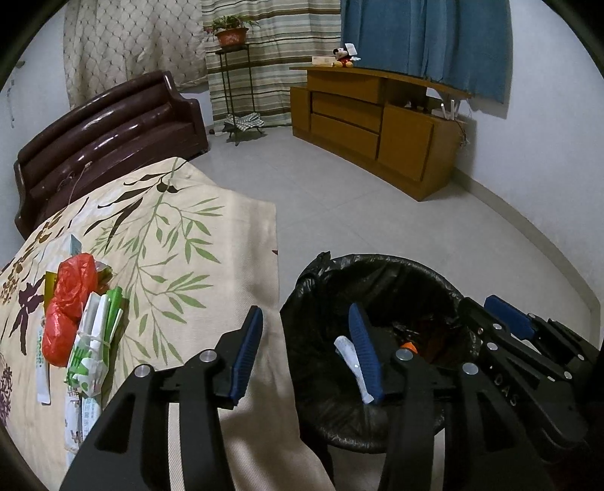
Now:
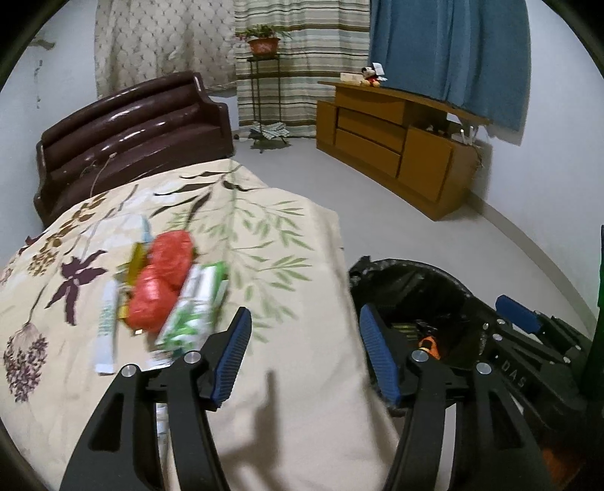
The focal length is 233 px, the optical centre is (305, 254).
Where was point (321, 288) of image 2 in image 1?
[219, 318]
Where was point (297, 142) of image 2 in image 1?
[273, 131]
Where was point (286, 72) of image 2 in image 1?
[257, 62]
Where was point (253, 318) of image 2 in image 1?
[143, 357]
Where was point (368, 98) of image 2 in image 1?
[341, 79]
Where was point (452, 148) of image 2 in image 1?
[433, 123]
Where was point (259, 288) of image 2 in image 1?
[153, 318]
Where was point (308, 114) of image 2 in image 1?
[283, 102]
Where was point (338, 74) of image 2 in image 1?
[310, 59]
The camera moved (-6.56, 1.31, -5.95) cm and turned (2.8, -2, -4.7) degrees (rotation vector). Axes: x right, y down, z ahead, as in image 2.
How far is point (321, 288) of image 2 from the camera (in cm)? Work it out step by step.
Same point in image 1: (219, 318)
Lens distortion: too large to triangulate
Depth by eye ≈ 19.3 cm
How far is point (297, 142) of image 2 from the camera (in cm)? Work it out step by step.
Same point in image 1: (273, 131)
Lens distortion: too large to triangulate
Depth by eye ≈ 222.7 cm
